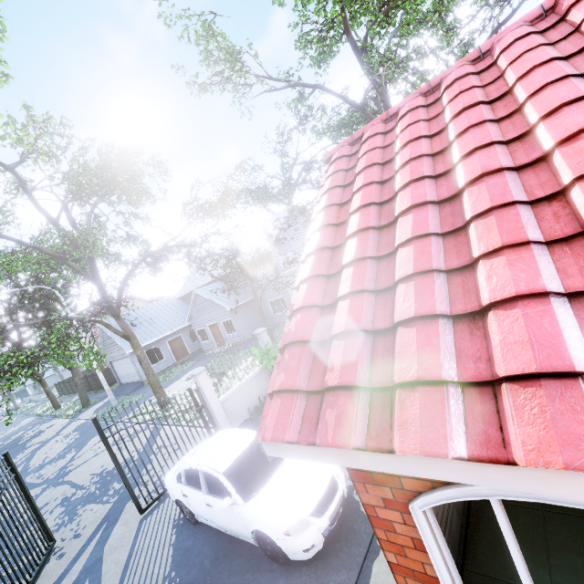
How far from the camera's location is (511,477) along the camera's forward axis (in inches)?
53.1

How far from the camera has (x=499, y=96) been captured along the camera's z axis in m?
2.75

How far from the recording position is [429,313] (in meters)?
1.88

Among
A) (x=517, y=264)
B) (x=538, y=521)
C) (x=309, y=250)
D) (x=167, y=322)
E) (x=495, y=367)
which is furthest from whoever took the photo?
(x=167, y=322)

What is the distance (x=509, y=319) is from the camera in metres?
1.56

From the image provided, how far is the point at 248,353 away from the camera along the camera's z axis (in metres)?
19.7

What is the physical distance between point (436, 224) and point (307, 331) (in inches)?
54.3

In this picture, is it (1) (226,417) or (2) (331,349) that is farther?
(1) (226,417)

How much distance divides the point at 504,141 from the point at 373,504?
3.29m

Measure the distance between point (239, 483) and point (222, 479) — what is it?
89 centimetres

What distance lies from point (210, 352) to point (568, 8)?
25889 mm

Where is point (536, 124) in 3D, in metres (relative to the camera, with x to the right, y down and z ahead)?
(1.87, -1.28, 2.23)

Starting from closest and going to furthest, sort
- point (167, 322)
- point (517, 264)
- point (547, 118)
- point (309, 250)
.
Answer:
point (517, 264) → point (547, 118) → point (309, 250) → point (167, 322)

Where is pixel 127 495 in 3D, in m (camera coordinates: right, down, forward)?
(-5.12, 6.31, 9.08)

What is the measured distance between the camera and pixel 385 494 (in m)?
2.50

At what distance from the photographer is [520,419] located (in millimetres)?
1310

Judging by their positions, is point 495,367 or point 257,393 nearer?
point 495,367

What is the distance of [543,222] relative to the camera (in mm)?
1802

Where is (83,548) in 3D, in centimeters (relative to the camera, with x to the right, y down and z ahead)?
(-531, 655, 744)

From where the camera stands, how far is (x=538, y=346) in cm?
140

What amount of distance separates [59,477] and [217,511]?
12.0m

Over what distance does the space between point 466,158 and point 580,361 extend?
190cm

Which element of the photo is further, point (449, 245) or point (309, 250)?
point (309, 250)
